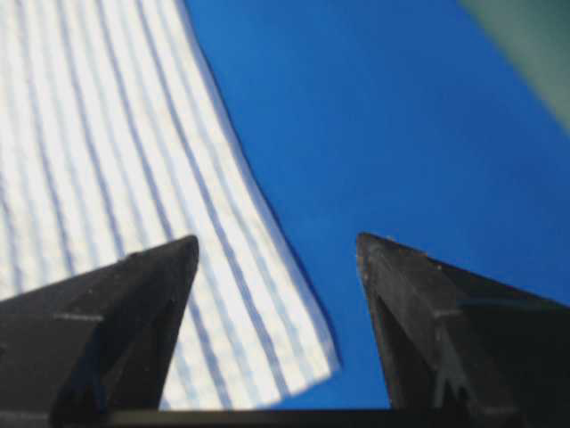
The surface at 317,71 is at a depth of 14.6 inches.
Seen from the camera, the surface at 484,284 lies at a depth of 4.0 inches.
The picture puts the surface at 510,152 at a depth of 13.2 inches.
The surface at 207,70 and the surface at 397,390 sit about 11.1 inches from each other.
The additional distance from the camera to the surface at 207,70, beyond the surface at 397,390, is 9.3 inches.
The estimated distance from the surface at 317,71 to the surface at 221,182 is 4.1 inches.
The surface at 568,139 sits 13.4 inches from the camera.
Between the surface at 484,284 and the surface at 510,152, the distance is 10.2 inches.
